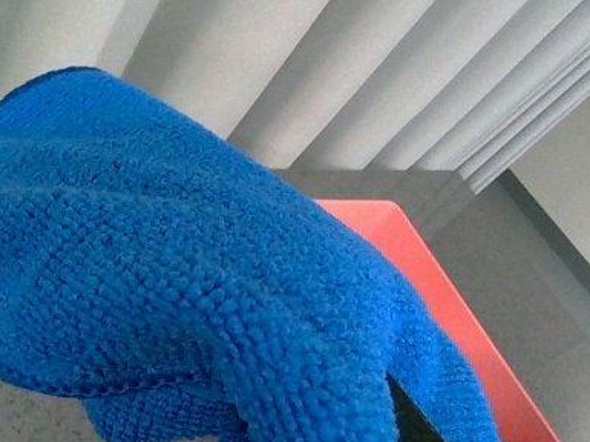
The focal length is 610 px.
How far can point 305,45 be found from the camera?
654 millimetres

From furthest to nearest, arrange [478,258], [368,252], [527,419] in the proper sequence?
[478,258]
[527,419]
[368,252]

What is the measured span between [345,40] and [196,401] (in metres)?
0.617

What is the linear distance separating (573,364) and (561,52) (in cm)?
46.6

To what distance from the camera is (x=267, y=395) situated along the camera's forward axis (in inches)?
2.75

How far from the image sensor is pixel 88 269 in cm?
9.0

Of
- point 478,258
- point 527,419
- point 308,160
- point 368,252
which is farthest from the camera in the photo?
point 478,258

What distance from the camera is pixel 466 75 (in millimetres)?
890

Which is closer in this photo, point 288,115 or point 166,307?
point 166,307

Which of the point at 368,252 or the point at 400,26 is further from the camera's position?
the point at 400,26

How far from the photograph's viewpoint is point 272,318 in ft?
0.250

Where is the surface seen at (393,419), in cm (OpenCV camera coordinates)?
(1.2, 2.4, 7.2)

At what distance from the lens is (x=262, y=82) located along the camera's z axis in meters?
0.628

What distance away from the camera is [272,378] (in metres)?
0.071

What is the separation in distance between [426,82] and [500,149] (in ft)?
1.072

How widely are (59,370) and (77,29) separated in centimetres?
43.3

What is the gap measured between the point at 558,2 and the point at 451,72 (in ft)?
0.558

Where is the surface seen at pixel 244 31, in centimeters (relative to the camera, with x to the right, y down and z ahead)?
(-4.7, -17.4, 57.7)

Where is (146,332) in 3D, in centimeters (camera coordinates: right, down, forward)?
(-2.1, 1.5, 8.3)

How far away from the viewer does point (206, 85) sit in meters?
0.613

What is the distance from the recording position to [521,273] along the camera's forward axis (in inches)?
40.73

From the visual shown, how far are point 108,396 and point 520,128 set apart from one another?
3.425ft
